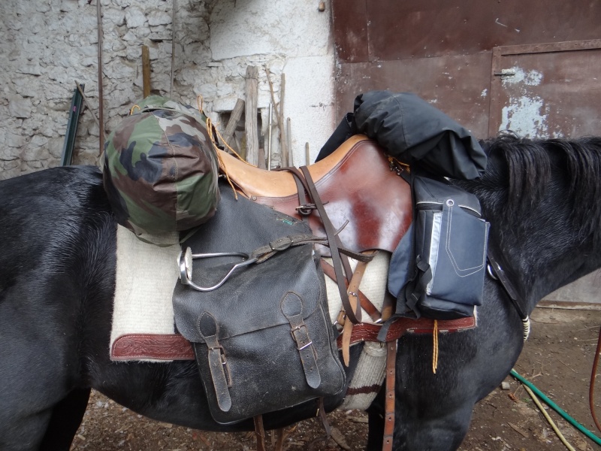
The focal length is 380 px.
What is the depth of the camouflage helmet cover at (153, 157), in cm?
98.4
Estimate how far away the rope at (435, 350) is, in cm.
121.5
